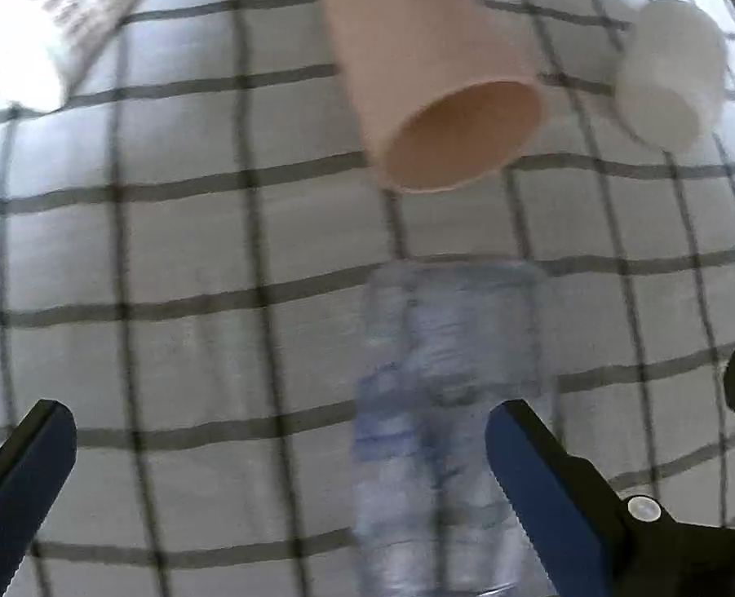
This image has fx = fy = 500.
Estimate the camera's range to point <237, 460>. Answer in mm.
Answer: Depth: 191 mm.
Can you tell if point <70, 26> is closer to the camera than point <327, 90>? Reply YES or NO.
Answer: YES
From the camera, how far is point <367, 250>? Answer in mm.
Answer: Roughly 214 mm from the viewpoint.
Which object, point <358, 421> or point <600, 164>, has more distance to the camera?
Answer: The farther one is point <600, 164>.
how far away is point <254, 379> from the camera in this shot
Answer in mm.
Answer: It's about 198 mm away.
